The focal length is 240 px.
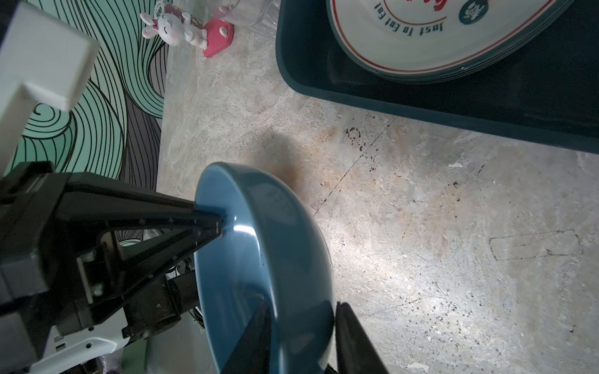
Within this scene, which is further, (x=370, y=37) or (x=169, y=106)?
(x=169, y=106)

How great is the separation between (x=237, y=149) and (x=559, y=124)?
376 mm

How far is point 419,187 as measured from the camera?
0.241 meters

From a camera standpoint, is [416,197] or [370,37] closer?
[370,37]

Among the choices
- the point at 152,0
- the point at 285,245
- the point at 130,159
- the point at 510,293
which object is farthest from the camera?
the point at 130,159

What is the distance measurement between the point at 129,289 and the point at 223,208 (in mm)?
66

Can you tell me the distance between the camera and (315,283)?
88 millimetres

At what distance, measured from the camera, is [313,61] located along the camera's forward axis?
0.271m

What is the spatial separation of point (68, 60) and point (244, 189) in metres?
0.082

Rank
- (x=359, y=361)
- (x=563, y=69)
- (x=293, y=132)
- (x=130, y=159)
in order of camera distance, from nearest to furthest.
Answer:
(x=359, y=361), (x=563, y=69), (x=293, y=132), (x=130, y=159)

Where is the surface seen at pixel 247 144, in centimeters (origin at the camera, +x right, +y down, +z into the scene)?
(-8.5, -6.6, 38.7)

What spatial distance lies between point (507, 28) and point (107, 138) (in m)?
0.687

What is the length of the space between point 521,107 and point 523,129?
7.1 cm

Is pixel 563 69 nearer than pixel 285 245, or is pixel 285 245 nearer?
pixel 285 245

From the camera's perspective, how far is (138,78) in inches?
21.04

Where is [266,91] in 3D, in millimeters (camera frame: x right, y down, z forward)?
(-49, -134, 353)

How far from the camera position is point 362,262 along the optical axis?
28.5 cm

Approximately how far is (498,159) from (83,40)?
11.05 inches

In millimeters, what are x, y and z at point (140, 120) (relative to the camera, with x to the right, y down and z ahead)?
(-381, -149, 567)

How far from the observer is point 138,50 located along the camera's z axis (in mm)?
515

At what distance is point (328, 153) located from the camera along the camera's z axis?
299mm

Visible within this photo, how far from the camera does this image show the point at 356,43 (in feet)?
0.731

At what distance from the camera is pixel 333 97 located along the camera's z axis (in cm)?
20.8
